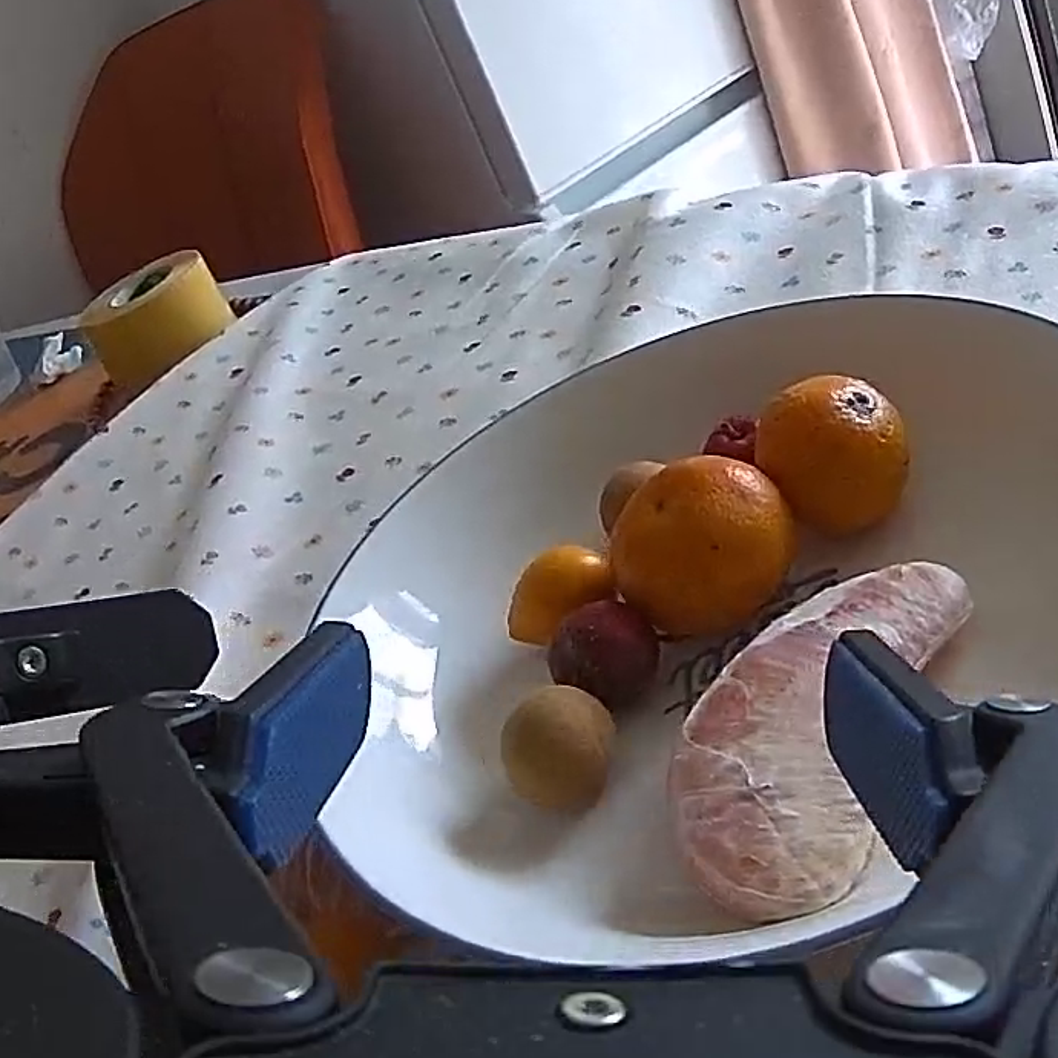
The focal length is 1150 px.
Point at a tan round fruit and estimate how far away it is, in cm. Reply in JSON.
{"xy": [554, 741], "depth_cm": 22.2}
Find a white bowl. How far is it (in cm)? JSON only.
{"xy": [1057, 485], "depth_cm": 24.1}
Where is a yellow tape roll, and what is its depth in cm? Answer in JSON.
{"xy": [161, 312], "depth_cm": 56.4}
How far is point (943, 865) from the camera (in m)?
0.069
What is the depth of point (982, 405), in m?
0.269
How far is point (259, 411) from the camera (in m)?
0.465
